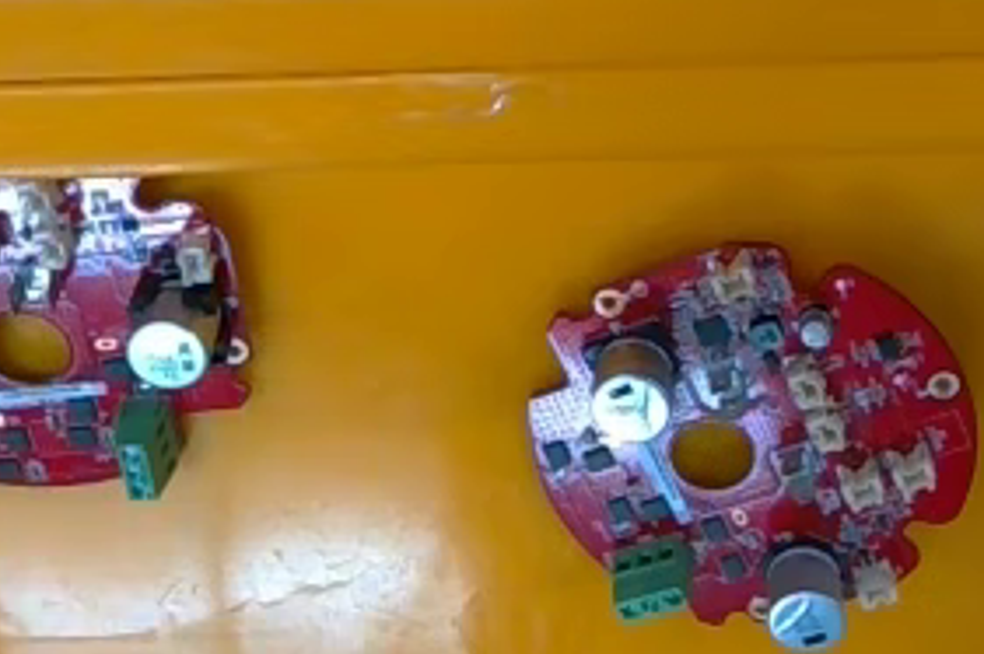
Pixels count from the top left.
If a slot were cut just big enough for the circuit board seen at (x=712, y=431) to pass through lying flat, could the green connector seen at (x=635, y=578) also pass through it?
yes
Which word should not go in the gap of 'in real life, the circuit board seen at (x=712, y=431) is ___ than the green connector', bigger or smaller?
smaller
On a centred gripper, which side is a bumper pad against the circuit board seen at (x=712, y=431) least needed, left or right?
left
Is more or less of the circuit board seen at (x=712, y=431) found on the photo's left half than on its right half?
less
